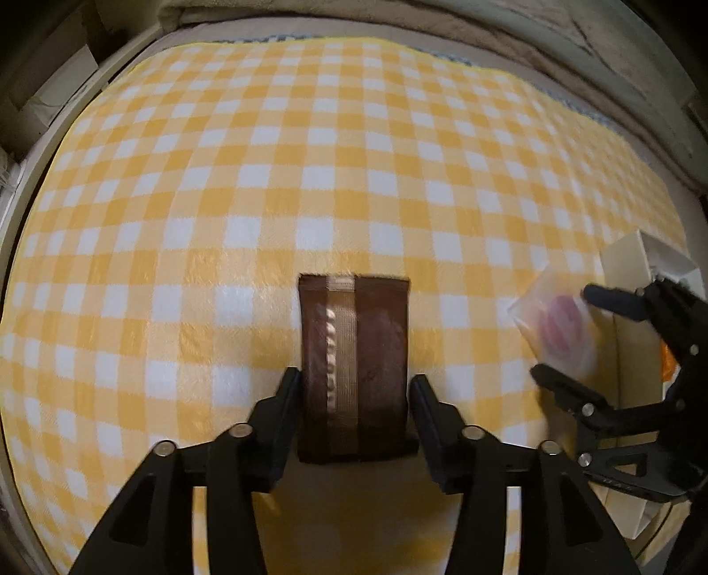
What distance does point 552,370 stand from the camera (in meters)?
0.131

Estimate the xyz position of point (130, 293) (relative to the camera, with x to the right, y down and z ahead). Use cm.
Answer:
(-13.2, -0.9, 12.7)

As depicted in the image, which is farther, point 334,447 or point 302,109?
point 302,109

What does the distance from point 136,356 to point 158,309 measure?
0.102 feet

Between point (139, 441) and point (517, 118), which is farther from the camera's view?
point (517, 118)

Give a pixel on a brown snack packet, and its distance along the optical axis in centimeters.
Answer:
(353, 367), 11.6 centimeters

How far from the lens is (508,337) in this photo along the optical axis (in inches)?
5.89

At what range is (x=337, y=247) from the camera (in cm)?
15.0

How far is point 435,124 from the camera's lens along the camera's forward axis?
18.5 centimetres

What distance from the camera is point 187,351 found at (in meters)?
0.128

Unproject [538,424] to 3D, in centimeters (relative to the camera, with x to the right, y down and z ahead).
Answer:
(11.9, 7.5, 13.9)

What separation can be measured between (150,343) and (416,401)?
5.52 inches

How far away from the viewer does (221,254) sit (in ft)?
0.463

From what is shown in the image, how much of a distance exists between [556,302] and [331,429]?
0.548 feet

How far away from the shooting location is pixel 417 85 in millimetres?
198

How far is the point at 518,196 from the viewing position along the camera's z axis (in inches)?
6.94

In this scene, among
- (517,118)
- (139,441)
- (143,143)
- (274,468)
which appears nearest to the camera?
(274,468)

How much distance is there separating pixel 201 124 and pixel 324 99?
100 millimetres
